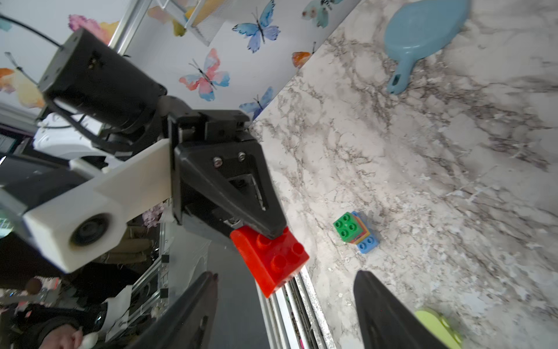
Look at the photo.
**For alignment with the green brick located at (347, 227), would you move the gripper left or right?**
right

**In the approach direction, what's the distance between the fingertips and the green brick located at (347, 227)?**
17.6 centimeters

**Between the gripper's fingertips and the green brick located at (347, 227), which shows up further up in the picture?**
the green brick located at (347, 227)

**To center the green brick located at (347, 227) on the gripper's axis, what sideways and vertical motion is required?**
10.3 centimeters right, then 11.8 centimeters down

